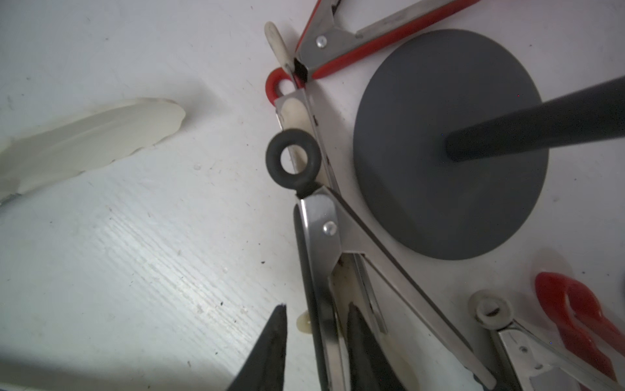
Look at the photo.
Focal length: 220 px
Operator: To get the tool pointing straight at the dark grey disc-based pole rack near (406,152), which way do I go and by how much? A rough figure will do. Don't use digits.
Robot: right: fifty-seven millimetres, then up: forty-seven millimetres
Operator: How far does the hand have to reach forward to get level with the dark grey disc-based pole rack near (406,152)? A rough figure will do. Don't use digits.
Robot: seventy-five millimetres
